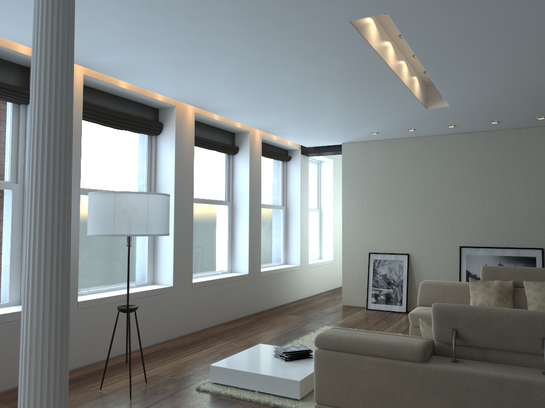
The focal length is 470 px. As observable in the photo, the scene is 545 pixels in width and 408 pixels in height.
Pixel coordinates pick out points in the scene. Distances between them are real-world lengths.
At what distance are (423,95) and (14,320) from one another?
17.0ft

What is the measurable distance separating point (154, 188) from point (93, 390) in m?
2.79

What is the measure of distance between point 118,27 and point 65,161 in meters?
2.21

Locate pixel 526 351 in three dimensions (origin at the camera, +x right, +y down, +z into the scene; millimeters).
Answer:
(1543, 902, 2872)

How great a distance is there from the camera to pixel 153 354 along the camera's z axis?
5.29 meters

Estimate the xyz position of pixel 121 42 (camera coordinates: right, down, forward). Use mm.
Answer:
(-1284, -1370, 4003)

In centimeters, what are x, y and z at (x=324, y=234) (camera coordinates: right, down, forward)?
(121, 70, 1104)

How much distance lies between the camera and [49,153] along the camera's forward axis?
184 cm

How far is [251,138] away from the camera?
779cm

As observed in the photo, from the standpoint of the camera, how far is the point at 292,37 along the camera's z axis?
3880mm

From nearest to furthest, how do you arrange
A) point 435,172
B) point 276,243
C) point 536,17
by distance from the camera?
1. point 536,17
2. point 435,172
3. point 276,243

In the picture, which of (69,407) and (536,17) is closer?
(536,17)

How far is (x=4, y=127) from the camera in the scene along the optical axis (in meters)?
4.50

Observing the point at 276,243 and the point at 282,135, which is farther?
the point at 276,243

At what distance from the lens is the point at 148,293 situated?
5.63 metres

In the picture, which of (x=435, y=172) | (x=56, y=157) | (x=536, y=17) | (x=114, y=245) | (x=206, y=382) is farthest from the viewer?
(x=435, y=172)

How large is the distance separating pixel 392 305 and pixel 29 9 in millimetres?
6730

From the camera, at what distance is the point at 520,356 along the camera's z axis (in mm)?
2920

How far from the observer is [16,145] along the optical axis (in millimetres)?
4599

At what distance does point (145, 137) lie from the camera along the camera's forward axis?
242 inches

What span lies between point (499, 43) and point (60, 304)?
3879 mm

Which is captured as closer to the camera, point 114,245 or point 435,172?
point 114,245

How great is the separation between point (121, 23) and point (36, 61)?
195 centimetres
